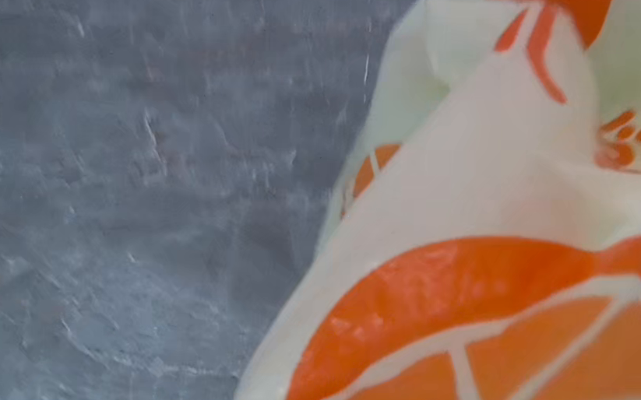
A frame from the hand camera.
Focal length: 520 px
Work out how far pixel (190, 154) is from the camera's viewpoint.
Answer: approximately 20 cm
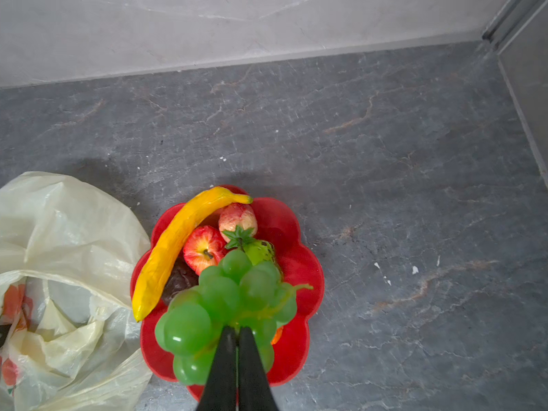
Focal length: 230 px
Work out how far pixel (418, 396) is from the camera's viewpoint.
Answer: approximately 30 cm
